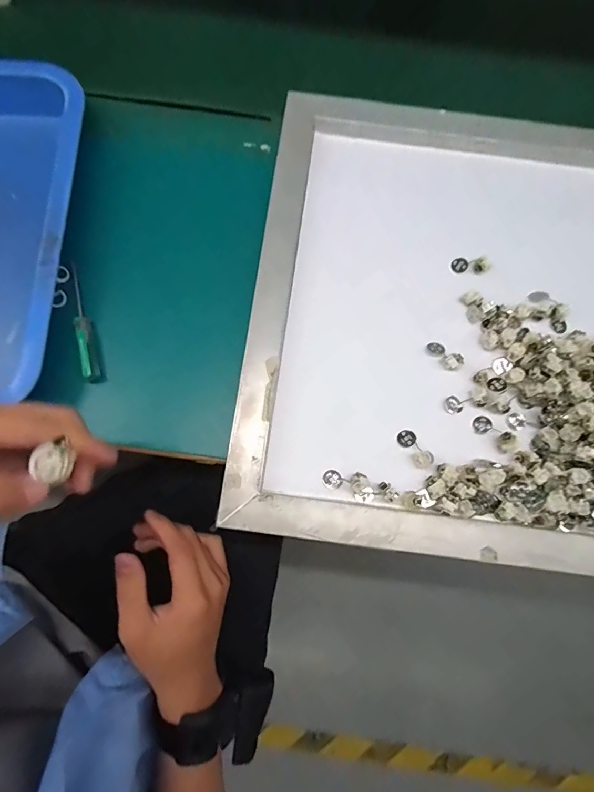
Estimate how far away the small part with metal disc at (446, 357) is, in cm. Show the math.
Opposite edges: (425, 346), (462, 366)
True span across the view ~ 3.7 cm
Apparent span = sqrt((462 - 425)**2 + (366 - 346)**2) = 42 px
Focal length ~ 400 px
Distance from the camera = focal length * true span / apparent span = 400 * 3.7 / 42 = 35.2 cm
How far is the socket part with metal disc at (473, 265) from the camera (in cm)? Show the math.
Opposite edges: (450, 265), (490, 265)
True span across the view ~ 3.8 cm
Apparent span = 490 - 450 = 40 px
Distance from the camera = focal length * true span / apparent span = 400 * 3.8 / 40 = 38.0 cm
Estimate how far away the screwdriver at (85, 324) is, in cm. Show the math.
Opposite edges: (72, 265), (93, 383)
True span across the view ~ 10.4 cm
Apparent span = sqrt((93 - 72)**2 + (383 - 265)**2) = 120 px
Distance from the camera = focal length * true span / apparent span = 400 * 10.4 / 120 = 34.7 cm
